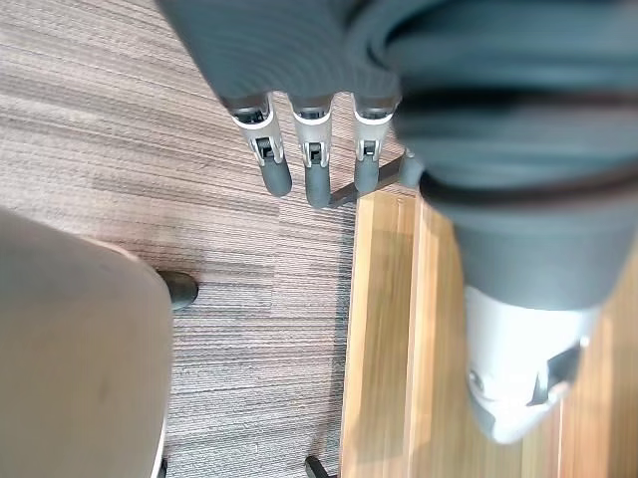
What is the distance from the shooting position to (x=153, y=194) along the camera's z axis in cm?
49.4

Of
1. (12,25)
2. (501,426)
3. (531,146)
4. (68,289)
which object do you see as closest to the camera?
(531,146)

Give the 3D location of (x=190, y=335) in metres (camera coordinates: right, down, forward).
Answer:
(-0.233, 0.149, 0.512)

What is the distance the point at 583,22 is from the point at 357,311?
1.707 ft

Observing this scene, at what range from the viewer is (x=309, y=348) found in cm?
59.9

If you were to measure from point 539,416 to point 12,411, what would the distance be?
14.3cm

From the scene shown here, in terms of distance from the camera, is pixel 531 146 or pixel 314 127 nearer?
pixel 531 146

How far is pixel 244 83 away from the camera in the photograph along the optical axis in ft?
0.260

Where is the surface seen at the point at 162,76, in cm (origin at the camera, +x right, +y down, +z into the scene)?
(-27.7, -28.9, 50.6)

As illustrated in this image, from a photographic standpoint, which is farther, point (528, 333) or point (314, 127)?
point (314, 127)

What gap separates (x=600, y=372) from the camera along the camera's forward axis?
0.229 metres

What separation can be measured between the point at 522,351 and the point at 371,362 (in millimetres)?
500

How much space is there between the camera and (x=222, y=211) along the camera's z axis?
0.538m

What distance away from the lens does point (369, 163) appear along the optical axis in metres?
0.156

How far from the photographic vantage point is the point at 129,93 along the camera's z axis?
0.484 metres

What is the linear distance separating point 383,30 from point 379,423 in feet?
1.969

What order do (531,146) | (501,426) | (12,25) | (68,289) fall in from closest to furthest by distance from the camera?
1. (531,146)
2. (501,426)
3. (68,289)
4. (12,25)

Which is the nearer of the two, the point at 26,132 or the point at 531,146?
the point at 531,146

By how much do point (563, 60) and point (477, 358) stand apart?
6.6 cm

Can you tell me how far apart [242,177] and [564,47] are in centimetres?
55.5

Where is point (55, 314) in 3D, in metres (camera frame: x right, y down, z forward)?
(-0.096, 0.023, 0.106)

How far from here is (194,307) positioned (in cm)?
51.5

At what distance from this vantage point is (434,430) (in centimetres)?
36.1
